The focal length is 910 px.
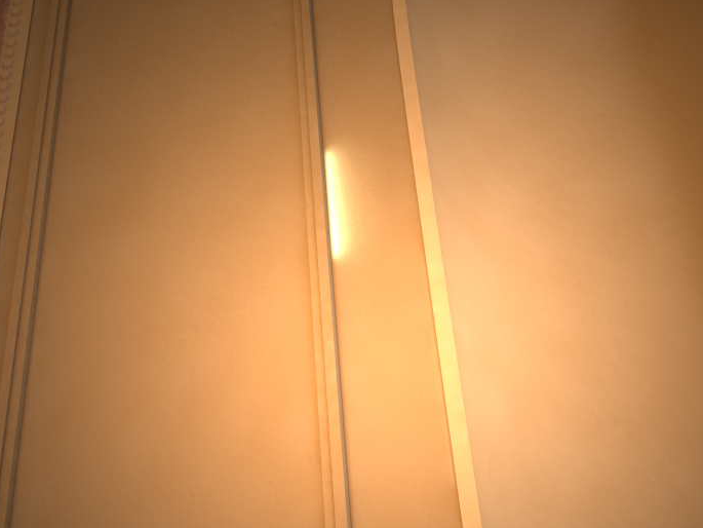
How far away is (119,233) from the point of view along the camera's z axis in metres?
1.98

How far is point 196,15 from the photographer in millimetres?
2296

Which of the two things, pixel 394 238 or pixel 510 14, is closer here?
pixel 394 238

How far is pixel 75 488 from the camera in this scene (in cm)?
166

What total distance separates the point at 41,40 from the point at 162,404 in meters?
1.17

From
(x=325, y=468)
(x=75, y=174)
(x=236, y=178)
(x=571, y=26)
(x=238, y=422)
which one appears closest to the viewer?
(x=325, y=468)

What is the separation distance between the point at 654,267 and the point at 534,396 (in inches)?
17.2

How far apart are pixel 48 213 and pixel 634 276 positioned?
128cm

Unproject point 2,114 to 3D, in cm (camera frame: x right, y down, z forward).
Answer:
(-84, -36, 228)

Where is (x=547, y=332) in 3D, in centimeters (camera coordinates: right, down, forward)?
(38, 13, 174)

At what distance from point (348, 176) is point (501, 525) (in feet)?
2.52

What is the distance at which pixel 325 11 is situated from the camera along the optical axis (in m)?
2.12

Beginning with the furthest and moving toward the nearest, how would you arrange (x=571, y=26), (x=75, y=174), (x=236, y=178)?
(x=571, y=26), (x=75, y=174), (x=236, y=178)

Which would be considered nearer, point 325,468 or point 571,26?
point 325,468

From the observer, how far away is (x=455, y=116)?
1961 millimetres

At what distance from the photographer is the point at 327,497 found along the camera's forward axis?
4.79ft

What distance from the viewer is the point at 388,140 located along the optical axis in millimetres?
1831

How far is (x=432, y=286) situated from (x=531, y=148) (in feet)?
1.93

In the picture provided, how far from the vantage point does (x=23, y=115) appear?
7.45 ft

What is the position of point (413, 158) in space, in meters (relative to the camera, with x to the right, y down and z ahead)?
(0.12, -0.20, 1.77)

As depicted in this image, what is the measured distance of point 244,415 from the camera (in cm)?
163

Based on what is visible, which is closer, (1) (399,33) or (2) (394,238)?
(2) (394,238)

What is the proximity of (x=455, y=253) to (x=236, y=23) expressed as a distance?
90 centimetres
